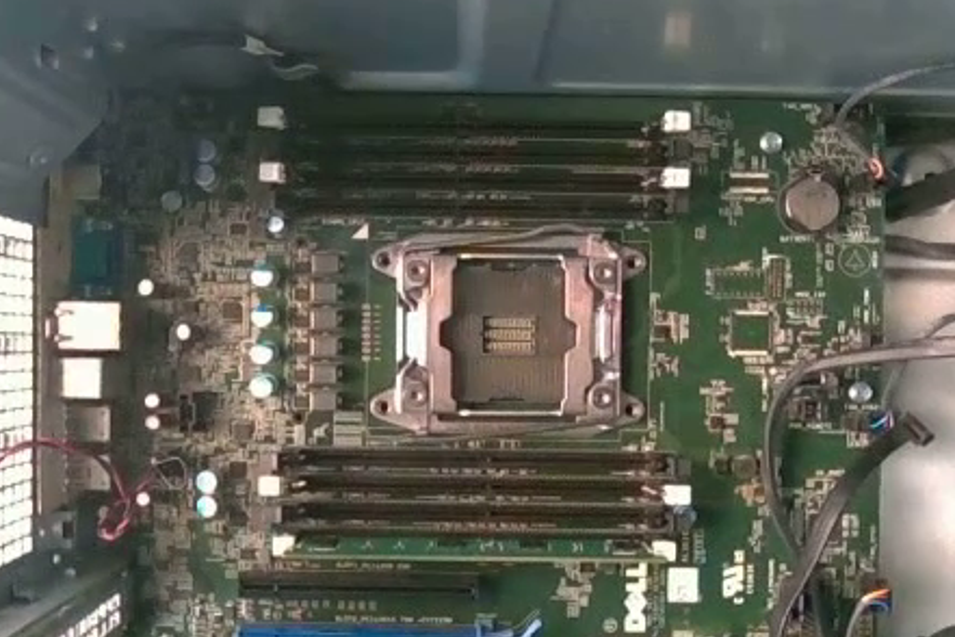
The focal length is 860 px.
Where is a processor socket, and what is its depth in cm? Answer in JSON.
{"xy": [507, 345], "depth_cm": 32.5}
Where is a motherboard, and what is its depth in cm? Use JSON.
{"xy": [460, 347], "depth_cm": 32.5}
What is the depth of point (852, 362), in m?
0.29
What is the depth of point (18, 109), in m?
0.24
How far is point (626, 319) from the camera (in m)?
0.33
